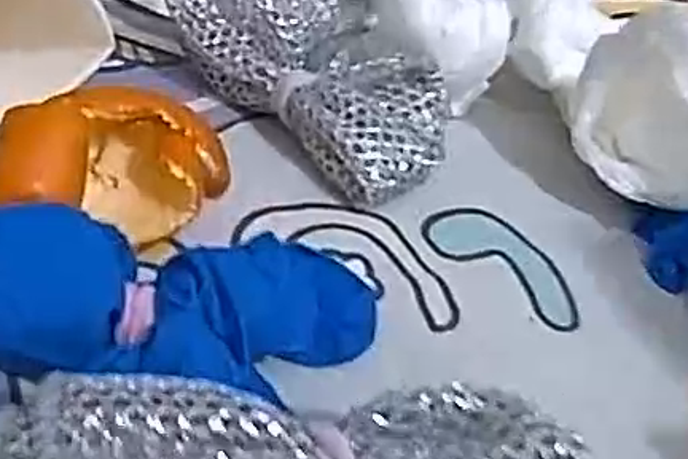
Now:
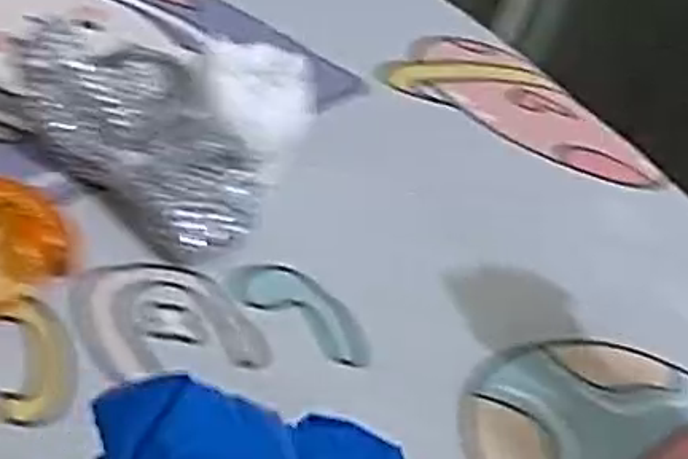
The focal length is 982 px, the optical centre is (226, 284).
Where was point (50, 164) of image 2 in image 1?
[202, 89]
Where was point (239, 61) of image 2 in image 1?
out of view
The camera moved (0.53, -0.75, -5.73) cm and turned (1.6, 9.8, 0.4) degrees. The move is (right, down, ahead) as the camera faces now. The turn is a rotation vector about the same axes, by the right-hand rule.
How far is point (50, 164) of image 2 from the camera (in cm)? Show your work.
Match in image 1: (202, 89)
Lens distortion: small
With the camera's turn undone = (202, 89) rotated by (-1.6, -9.8, -0.4) degrees = (31, 115)
Parallax in y = 115 - 164 = -49 px
Pixels from centre = 115 - 284 = -169 px
Depth = (focal length * move down - pixels from centre * move ahead) / parallax = (982 * (-0.75) - (-169) * (-5.73)) / (-49) = (-736.5 - 968.37) / (-49) = -1704.87 / (-49) = 34.8 cm
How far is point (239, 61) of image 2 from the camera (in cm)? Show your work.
Match in image 1: out of view, so can't triangulate
Depth ~ 35.8 cm
